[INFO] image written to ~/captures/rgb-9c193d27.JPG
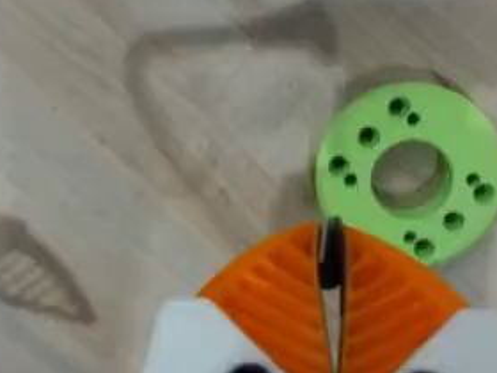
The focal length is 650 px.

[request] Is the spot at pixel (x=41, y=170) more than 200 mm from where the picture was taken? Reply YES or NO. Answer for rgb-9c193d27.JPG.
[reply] YES.
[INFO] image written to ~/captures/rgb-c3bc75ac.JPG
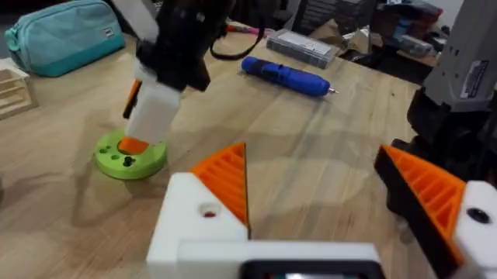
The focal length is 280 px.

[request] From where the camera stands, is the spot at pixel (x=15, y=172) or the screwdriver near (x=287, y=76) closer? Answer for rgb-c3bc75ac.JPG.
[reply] spot at pixel (x=15, y=172)
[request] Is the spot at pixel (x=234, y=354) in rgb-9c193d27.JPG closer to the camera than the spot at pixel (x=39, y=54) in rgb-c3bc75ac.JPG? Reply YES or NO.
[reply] YES.
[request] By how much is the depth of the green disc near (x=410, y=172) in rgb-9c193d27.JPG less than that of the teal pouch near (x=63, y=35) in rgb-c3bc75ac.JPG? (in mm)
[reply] 195
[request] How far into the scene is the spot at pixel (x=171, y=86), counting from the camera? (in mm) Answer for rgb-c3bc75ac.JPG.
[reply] 269
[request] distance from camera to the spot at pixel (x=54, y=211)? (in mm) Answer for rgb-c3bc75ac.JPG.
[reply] 300
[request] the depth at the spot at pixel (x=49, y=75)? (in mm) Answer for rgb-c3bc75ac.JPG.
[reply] 495
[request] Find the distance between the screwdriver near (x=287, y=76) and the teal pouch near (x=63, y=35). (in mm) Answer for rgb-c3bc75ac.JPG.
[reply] 437
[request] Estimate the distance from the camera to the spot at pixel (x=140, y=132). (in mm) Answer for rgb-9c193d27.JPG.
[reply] 320
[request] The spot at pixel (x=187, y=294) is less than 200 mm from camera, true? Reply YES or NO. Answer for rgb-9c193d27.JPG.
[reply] NO.
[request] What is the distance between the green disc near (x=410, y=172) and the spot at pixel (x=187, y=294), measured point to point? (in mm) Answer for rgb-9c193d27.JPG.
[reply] 129
